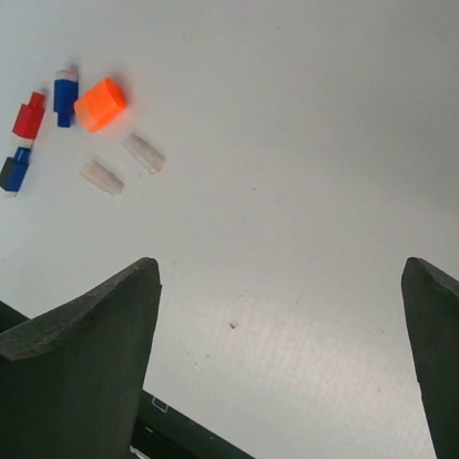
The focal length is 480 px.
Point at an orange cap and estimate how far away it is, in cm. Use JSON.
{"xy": [101, 103], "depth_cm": 32.1}
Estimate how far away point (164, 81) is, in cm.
31.4
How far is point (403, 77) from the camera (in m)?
0.250
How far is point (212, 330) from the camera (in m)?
0.297
